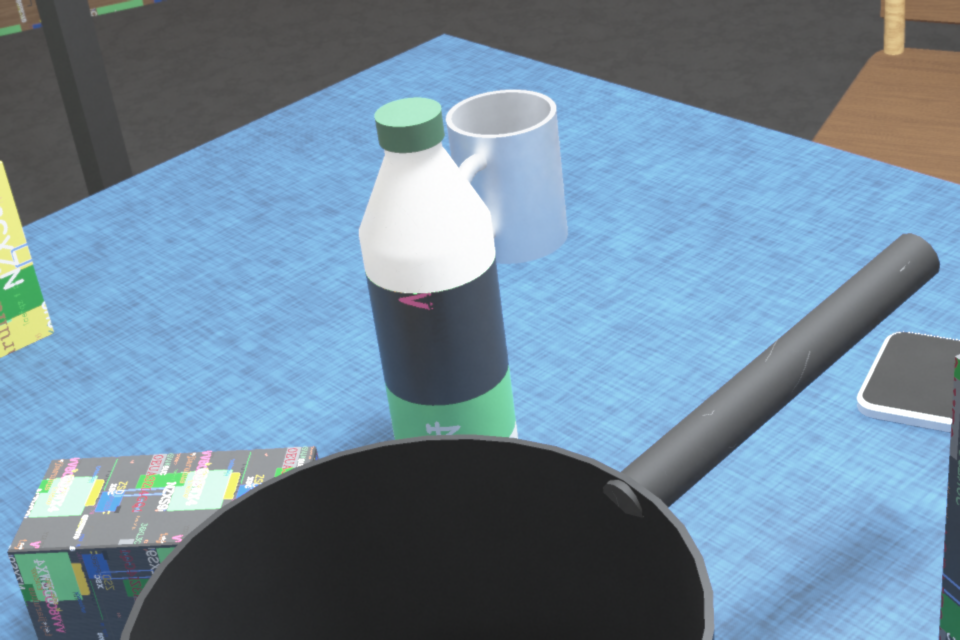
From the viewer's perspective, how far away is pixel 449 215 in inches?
27.32

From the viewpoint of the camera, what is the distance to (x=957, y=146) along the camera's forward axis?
1.952m

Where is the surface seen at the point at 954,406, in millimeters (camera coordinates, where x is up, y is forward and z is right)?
(-29, 522, 160)

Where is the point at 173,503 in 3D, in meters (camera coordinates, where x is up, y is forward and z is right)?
(-0.078, 0.656, -0.130)

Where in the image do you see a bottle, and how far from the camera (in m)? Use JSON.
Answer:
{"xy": [434, 285], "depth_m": 0.701}

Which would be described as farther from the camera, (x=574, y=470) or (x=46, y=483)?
(x=46, y=483)

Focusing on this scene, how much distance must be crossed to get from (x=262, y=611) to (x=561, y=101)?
610 millimetres

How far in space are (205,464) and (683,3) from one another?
320.3 centimetres

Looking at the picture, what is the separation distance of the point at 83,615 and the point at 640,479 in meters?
0.253

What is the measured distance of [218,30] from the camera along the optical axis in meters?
3.914

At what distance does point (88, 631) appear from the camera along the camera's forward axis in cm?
66.3

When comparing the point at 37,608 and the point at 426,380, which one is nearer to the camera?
the point at 37,608

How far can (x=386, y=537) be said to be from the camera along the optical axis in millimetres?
623

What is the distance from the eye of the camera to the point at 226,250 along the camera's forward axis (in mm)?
996

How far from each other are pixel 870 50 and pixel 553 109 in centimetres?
260.8

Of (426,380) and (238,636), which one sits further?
(426,380)

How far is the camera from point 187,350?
0.898 meters

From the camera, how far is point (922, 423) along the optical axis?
75.6 cm
